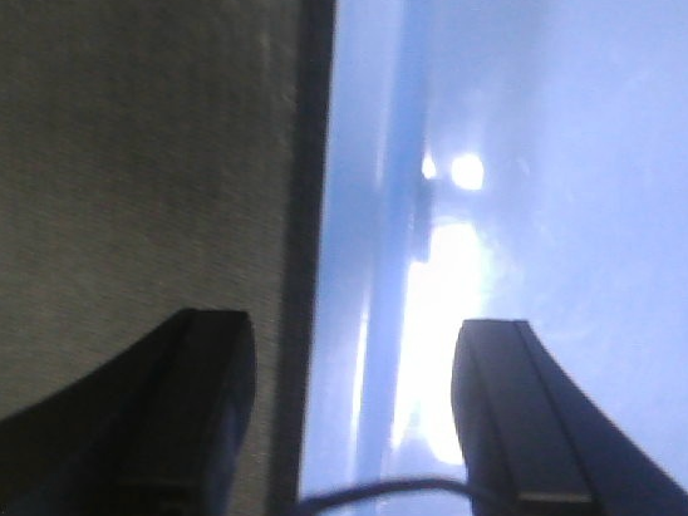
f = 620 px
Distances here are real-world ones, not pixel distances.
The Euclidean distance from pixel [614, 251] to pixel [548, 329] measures 2.8 cm.
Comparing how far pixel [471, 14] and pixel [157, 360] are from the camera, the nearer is pixel [157, 360].
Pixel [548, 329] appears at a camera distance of 17.7 cm.
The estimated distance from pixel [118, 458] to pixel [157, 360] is 1.9 cm.
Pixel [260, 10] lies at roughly 15.7 cm from the camera.
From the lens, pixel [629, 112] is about 16.1 cm away.
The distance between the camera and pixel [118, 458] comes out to 7.6 cm.
